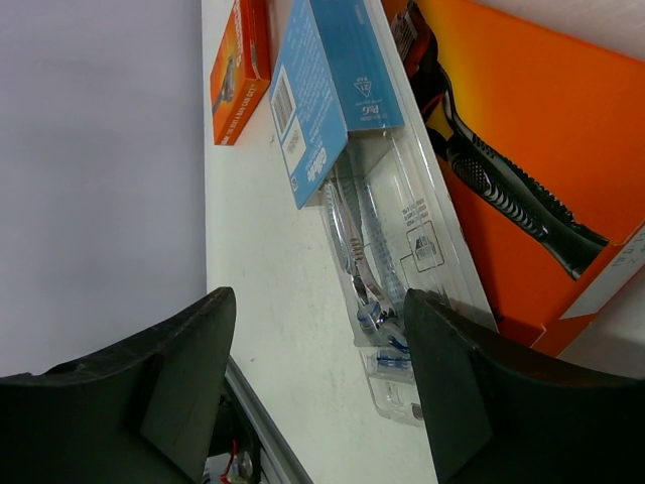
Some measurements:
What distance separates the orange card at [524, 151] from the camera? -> About 112 mm from the camera.
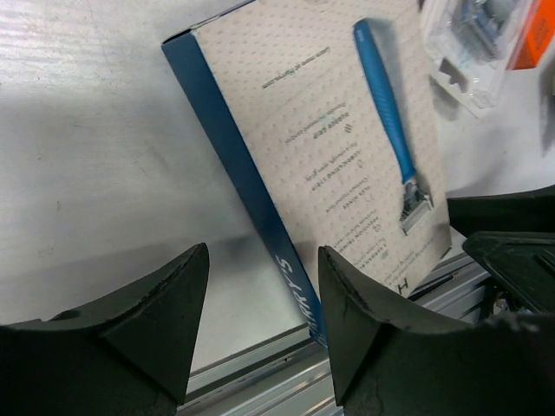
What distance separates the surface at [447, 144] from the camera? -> About 264 mm from the camera.
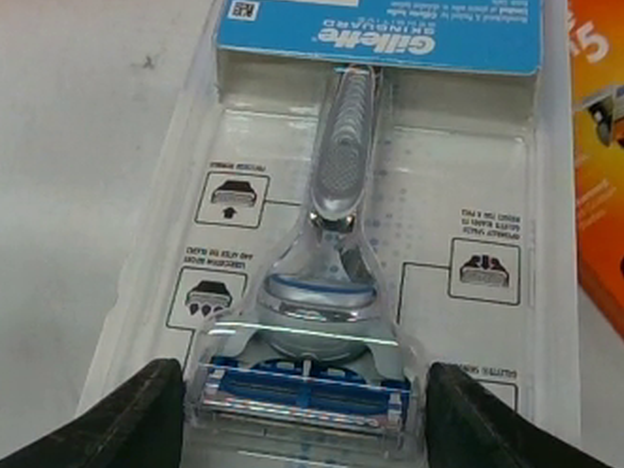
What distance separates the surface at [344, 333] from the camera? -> About 150 mm from the camera.
